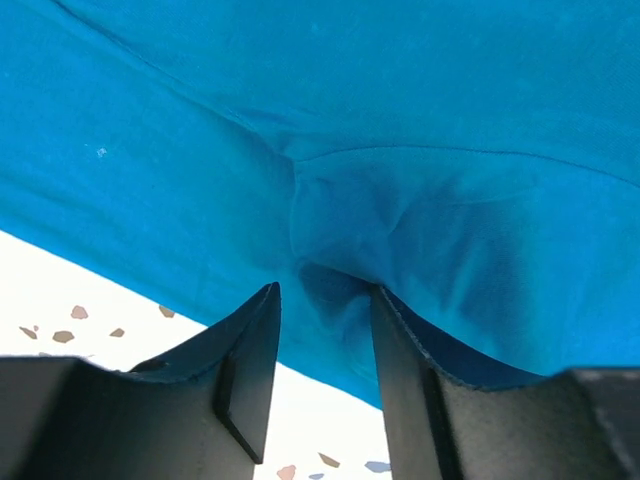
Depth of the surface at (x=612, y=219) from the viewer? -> 0.135 m
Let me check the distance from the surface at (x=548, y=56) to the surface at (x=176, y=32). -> 0.112 m
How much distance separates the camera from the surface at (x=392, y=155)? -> 0.131 m
